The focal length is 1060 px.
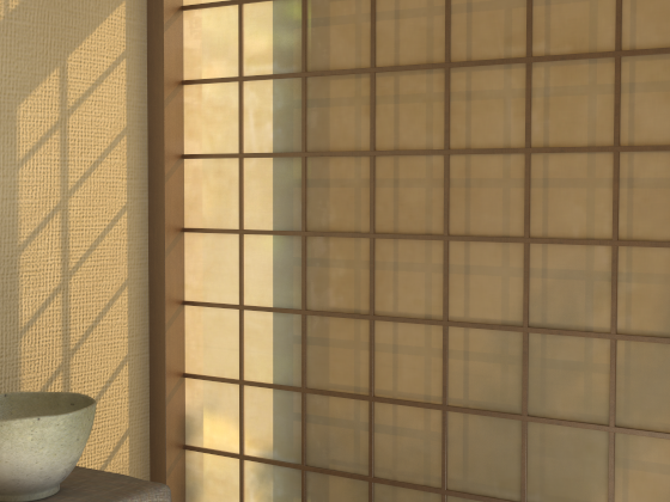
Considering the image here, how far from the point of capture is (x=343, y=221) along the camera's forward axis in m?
3.28

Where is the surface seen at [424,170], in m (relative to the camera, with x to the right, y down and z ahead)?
(0.26, -0.24, 3.11)

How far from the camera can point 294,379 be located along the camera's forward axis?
3.41m

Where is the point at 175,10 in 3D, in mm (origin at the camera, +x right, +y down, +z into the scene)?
(-534, -808, 3582)

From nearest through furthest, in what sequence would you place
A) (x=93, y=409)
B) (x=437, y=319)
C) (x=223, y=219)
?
(x=93, y=409), (x=437, y=319), (x=223, y=219)

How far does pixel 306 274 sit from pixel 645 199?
1119 mm

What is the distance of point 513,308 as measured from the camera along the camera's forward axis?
2.97 m

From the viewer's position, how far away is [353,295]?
3.27 metres

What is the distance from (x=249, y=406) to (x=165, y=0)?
1.37 meters

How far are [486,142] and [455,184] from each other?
6.1 inches

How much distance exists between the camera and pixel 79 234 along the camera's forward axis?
337 cm

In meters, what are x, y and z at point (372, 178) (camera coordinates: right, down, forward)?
(0.11, -0.22, 3.21)

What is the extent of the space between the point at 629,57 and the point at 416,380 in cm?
112

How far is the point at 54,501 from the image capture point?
2.64 metres

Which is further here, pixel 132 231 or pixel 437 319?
pixel 132 231

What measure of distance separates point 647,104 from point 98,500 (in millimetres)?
1715

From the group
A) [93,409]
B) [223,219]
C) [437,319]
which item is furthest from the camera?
[223,219]

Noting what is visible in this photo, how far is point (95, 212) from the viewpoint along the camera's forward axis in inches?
135

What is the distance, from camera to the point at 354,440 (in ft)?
10.8

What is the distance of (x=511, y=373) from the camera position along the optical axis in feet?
9.78

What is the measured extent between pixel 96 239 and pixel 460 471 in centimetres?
136
